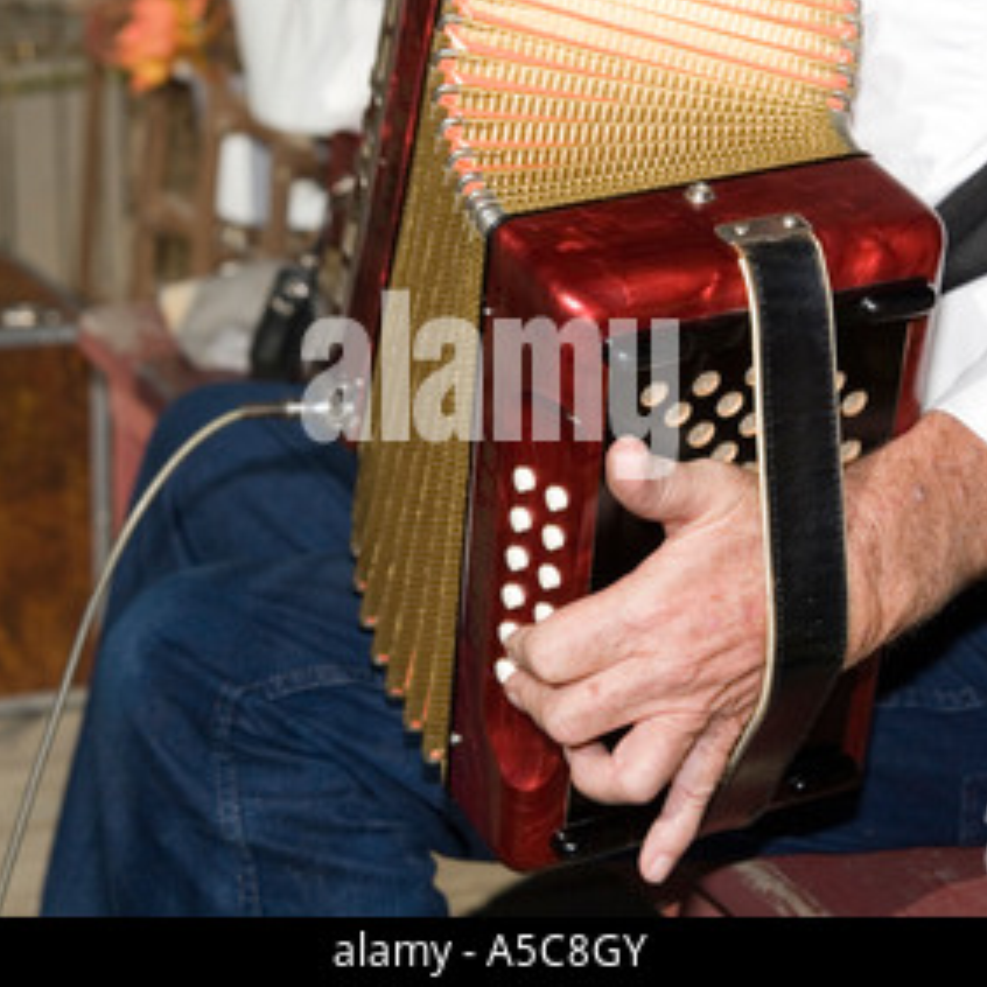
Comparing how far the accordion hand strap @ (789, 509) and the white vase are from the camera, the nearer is the accordion hand strap.
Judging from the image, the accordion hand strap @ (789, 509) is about 0.28 metres long.
